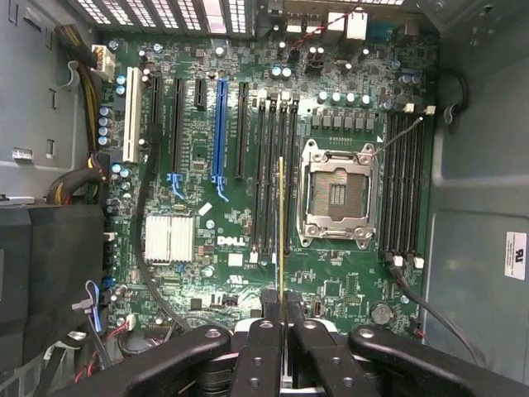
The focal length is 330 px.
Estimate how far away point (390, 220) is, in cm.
31.7
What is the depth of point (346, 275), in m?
0.319
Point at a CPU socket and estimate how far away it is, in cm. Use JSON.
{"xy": [339, 181], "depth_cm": 31.3}
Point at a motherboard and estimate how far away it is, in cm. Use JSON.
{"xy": [237, 107], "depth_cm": 31.1}
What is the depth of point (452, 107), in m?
0.292
